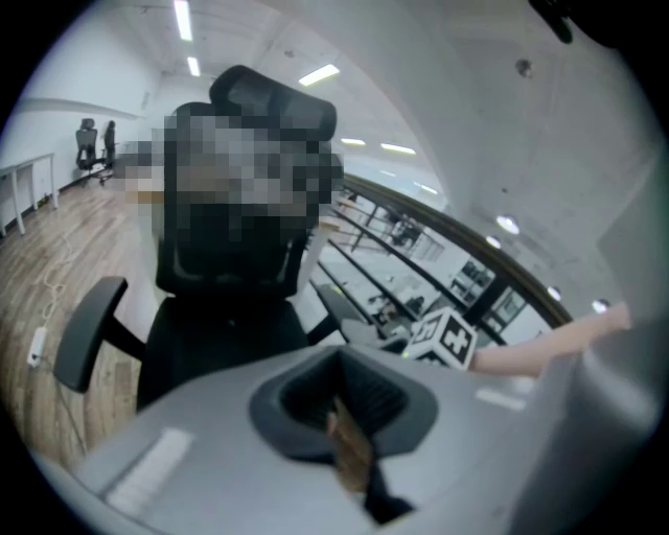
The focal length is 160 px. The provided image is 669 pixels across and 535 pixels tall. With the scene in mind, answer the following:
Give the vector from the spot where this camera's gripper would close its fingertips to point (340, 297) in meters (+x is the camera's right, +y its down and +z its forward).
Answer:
(0.008, 0.036, 0.354)

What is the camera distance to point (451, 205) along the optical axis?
3664 mm

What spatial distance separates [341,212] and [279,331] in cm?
70.6

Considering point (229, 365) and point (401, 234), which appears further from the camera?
point (401, 234)

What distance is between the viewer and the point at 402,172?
4.497 meters

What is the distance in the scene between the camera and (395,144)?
144.30 inches

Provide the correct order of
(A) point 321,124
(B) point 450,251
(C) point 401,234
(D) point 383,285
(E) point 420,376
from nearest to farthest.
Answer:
(E) point 420,376
(A) point 321,124
(D) point 383,285
(C) point 401,234
(B) point 450,251

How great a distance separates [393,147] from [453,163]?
8.027 feet

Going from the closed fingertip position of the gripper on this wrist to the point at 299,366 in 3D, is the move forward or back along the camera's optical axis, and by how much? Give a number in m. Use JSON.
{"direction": "back", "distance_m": 0.033}

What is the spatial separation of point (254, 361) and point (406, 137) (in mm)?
4976

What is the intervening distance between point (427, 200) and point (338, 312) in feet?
17.354

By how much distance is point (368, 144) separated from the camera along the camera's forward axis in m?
4.305

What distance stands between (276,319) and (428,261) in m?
5.423

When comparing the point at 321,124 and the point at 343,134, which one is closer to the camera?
the point at 321,124

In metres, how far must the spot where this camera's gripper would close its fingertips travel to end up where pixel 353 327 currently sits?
0.256

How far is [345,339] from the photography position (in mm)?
329

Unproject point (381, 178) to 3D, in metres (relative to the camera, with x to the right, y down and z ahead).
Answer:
(1.633, -3.177, 5.002)

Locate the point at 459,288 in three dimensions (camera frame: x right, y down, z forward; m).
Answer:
(4.335, 0.750, 4.601)

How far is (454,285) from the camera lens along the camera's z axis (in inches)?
185.66

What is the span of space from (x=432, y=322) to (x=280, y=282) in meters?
0.469

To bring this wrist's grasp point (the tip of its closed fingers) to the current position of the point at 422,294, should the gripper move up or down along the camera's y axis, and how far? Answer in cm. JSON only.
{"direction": "down", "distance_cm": 76.3}

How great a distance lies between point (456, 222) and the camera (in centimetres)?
46.0

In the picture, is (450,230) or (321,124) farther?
(450,230)

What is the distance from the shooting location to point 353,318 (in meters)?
0.404

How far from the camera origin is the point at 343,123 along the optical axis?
3759mm

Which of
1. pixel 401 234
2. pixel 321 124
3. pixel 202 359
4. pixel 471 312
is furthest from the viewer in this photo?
pixel 401 234

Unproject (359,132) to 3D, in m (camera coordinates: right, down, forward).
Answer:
(0.740, -4.164, 3.900)
